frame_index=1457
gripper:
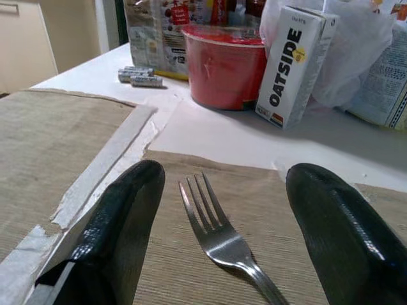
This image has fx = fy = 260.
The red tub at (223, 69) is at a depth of 28.7 centimetres.
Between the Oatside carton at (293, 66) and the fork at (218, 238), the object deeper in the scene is the Oatside carton.
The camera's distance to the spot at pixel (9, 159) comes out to 21.5 centimetres.
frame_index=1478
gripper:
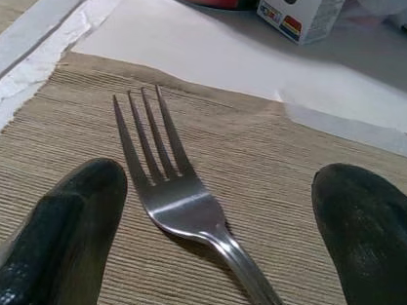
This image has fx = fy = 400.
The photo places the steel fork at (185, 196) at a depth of 14.8 centimetres.
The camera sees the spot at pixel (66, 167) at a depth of 14.8 centimetres.
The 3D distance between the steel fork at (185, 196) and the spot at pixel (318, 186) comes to 5.9 centimetres.
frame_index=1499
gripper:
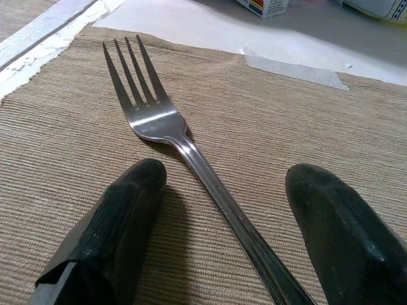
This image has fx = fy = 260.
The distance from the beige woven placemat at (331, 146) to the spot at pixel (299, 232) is 5.4 centimetres.
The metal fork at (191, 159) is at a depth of 11.3 centimetres.
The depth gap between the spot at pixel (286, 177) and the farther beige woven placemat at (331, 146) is 2.7 centimetres.
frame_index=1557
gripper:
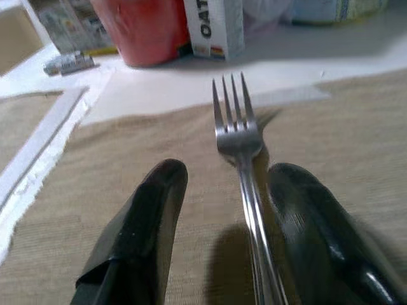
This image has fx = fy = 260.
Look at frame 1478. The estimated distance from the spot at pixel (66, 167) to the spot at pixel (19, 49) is 9.4 centimetres.
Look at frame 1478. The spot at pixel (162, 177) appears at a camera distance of 15.4 centimetres.
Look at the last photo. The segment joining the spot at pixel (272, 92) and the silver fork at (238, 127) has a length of 5.1 centimetres.
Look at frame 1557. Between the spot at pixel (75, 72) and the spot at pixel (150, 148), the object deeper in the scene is the spot at pixel (75, 72).
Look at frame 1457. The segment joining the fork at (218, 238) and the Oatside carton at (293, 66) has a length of 18.3 centimetres.
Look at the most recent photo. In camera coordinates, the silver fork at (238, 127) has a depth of 15.4 centimetres.
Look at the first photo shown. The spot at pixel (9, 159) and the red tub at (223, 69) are 22.1 centimetres apart.
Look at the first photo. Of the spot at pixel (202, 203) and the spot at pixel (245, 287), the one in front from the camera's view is the spot at pixel (245, 287).
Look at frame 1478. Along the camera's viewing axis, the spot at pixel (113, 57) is 21.4 centimetres out.
